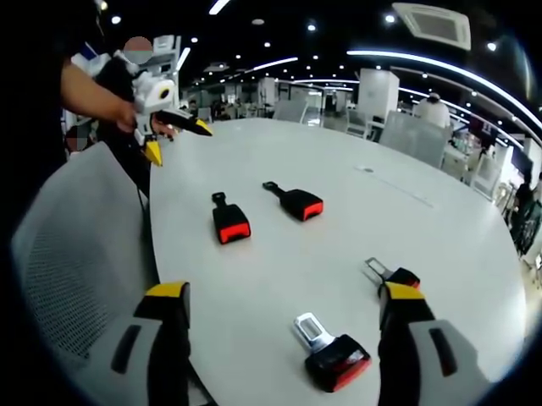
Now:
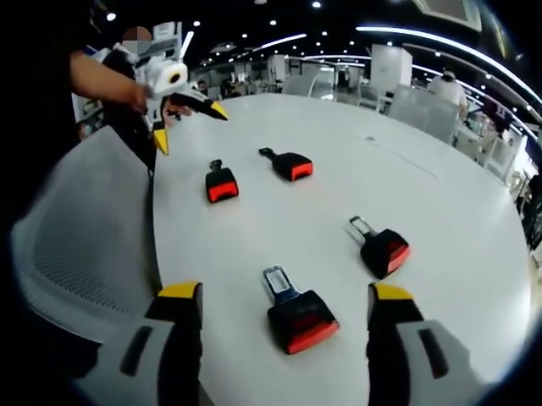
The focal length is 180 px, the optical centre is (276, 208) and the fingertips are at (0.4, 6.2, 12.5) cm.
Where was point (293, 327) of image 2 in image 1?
[334, 371]
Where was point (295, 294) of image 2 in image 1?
[330, 340]
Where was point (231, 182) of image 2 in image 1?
[244, 222]
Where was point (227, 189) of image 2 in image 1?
[239, 230]
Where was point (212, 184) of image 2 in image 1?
[222, 224]
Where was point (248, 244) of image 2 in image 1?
[270, 291]
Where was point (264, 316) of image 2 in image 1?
[302, 365]
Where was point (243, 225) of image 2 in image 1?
[261, 270]
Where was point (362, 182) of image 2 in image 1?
[368, 219]
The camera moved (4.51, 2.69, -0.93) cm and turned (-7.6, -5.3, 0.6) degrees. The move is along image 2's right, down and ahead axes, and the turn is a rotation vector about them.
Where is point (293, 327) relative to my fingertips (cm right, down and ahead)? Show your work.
In image 1: (334, 371)
Lens distortion: too large to triangulate
Depth by eye ~ 11.1 cm
Right of the camera ~ 1.2 cm
Down from the camera ~ 8.8 cm
From the fingertips = (right, down, depth) - fingertips = (1.2, 8.8, 11.1) - (0.4, 6.2, 12.5) = (0.8, 2.6, -1.4) cm
Would closing now pinch that exact spot? no
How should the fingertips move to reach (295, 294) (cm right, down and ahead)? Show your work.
In image 1: (330, 340)
Lens distortion: too large to triangulate
Depth by eye ~ 15.0 cm
Right of the camera ~ 1.8 cm
Down from the camera ~ 7.9 cm
From the fingertips = (right, down, depth) - fingertips = (1.8, 7.9, 15.0) - (0.4, 6.2, 12.5) = (1.4, 1.7, 2.5) cm
Would closing now pinch that exact spot? no
